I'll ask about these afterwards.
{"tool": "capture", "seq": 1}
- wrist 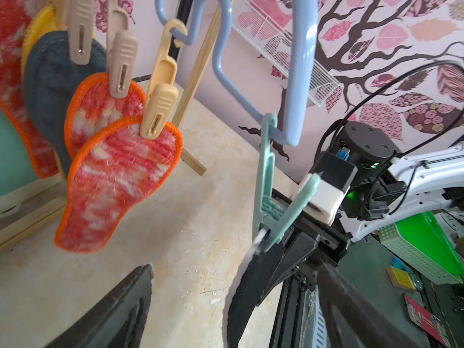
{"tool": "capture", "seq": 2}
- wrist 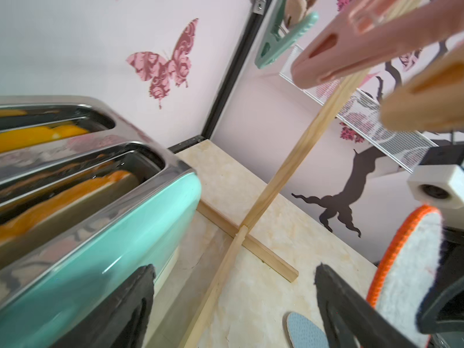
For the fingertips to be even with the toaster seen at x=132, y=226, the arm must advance 2.9 cm.
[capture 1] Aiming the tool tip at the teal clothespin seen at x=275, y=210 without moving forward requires 2.9 cm to the right and 0.6 cm up.
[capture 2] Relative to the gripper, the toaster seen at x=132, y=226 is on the left.
